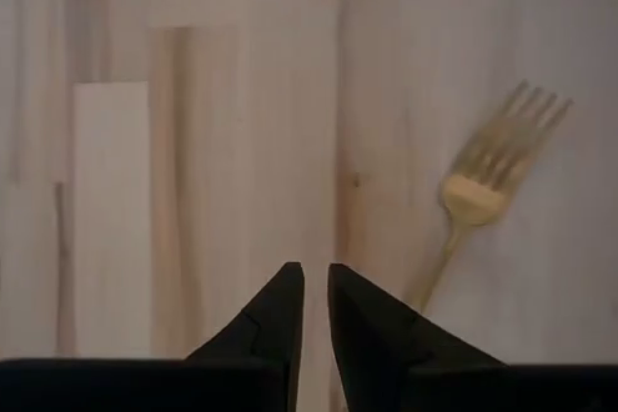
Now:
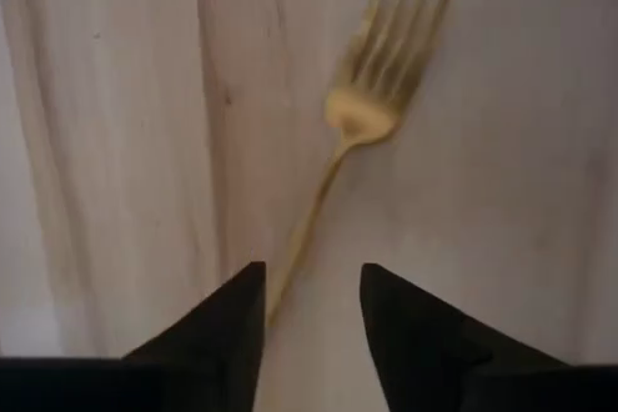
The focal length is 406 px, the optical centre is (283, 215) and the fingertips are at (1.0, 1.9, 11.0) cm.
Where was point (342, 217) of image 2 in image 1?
[453, 286]
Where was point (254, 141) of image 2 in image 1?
[377, 218]
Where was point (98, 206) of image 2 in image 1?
[216, 268]
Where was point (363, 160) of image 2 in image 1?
[475, 239]
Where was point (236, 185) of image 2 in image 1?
[357, 255]
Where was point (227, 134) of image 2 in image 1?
[353, 211]
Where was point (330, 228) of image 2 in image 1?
[442, 295]
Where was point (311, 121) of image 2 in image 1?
[428, 207]
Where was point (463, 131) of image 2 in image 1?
[557, 219]
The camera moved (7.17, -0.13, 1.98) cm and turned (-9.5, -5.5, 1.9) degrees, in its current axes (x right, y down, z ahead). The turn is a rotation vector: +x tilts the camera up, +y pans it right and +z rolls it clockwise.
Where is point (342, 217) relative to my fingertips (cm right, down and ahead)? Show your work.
In image 1: (453, 286)
Lens distortion: small
With the camera's turn undone = (453, 286) rotated by (9.5, 5.5, -1.9) degrees = (499, 213)
Shift in x = 499 - 342 = 157 px
Pixels from centre = 499 - 283 = 216 px
Depth = (focal length * move right - pixels from centre * move ahead) / shift = (406 * 7.17 - 216 * 1.98) / 157 = (2911.02 - 427.68) / 157 = 2483.34 / 157 = 15.8 cm
Right of the camera = (x - centre x) * depth / focal length = (342 - 283) * 15.8 / 406 = 2.3 cm
Down from the camera = (y - centre y) * depth / focal length = (217 - 215) * 15.8 / 406 = 0.1 cm
From the fingertips = (right, down, depth) - fingertips = (2.3, 0.1, 15.8) - (1.0, 1.9, 11.0) = (1.3, -1.8, 4.8) cm
Would closing now pinch that exact spot? no
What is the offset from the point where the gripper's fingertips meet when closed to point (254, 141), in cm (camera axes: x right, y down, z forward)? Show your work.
In image 1: (377, 218)
Lens distortion: small
With the camera's turn undone = (377, 218) rotated by (9.5, 5.5, -1.9) degrees = (420, 145)
Shift in x = 420 - 254 = 166 px
Pixels from centre = 420 - 283 = 137 px
Depth = (focal length * move right - pixels from centre * move ahead) / shift = (406 * 7.17 - 137 * 1.98) / 166 = (2911.02 - 271.26) / 166 = 2639.76 / 166 = 15.9 cm
Right of the camera = (x - centre x) * depth / focal length = (254 - 283) * 15.9 / 406 = -1.1 cm
Down from the camera = (y - centre y) * depth / focal length = (141 - 215) * 15.9 / 406 = -2.9 cm
From the fingertips = (right, down, depth) - fingertips = (-1.1, -2.9, 15.9) - (1.0, 1.9, 11.0) = (-2.1, -4.8, 4.9) cm
Would closing now pinch that exact spot? no
